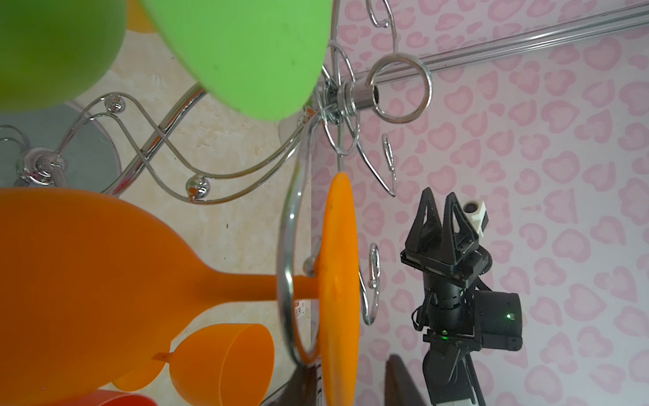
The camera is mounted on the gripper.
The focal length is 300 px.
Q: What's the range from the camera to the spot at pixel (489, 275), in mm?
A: about 681mm
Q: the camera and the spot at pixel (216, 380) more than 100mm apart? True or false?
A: true
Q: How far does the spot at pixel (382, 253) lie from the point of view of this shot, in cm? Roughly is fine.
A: about 79cm
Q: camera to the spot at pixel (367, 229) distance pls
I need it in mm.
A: about 820mm
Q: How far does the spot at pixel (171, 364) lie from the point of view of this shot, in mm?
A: about 326mm
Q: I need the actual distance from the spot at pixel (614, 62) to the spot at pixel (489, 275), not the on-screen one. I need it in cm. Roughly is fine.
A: about 53cm
